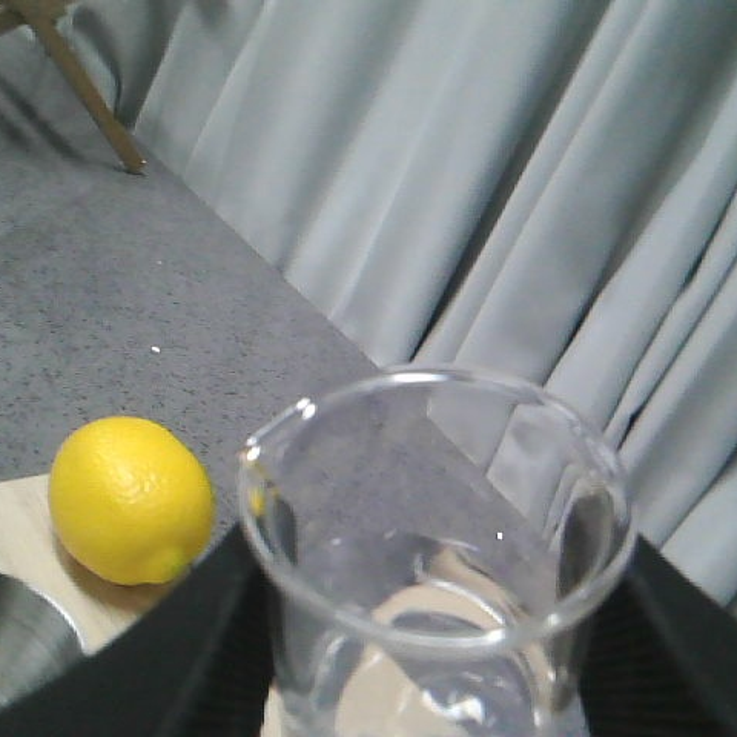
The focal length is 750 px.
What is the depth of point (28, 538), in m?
0.344
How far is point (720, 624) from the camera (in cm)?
8.1
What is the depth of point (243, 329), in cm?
64.8
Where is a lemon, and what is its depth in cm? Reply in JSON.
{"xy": [129, 490], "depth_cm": 32.1}
